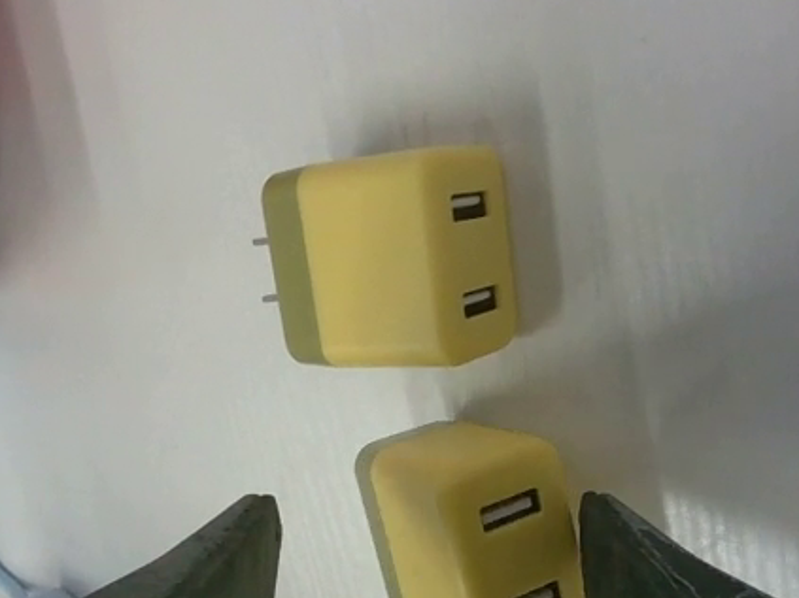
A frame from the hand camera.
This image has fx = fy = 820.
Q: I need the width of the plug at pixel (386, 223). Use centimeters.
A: roughly 4.8 cm
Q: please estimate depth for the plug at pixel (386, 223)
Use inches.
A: That's 5.8 in.
